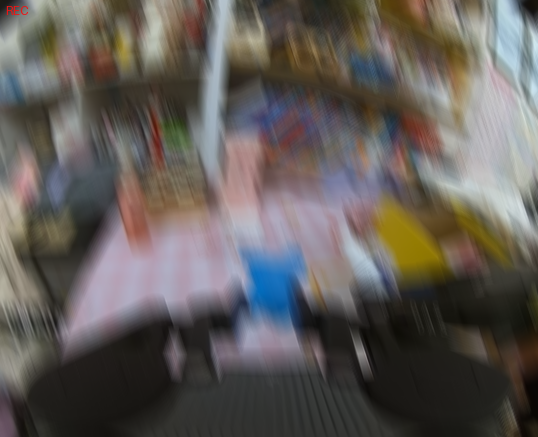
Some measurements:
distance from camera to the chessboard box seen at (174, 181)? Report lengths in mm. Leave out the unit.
511
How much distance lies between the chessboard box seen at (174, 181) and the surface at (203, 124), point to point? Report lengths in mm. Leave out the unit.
192
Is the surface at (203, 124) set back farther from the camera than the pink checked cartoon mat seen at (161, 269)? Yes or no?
yes
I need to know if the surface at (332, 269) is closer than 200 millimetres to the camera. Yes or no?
no
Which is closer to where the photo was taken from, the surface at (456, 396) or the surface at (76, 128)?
surface at (456, 396)
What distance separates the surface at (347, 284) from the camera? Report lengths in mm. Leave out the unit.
395
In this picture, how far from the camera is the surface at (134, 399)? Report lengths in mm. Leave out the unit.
43
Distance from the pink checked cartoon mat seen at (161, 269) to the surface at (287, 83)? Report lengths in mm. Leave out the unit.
727
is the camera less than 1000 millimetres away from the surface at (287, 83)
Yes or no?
yes
